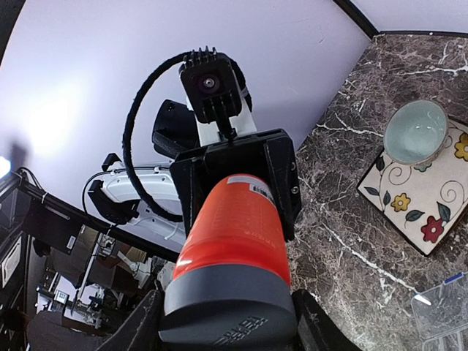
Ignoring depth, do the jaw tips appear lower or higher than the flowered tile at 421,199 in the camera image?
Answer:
lower
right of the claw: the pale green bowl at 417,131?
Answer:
yes
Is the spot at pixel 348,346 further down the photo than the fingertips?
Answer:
yes
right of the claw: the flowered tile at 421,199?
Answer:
yes
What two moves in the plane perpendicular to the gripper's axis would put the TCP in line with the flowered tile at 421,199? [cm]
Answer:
30.4 cm to the right and 8.0 cm down
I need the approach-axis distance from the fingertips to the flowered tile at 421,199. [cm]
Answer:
20.4 cm
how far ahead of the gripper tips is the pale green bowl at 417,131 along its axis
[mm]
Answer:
269 mm
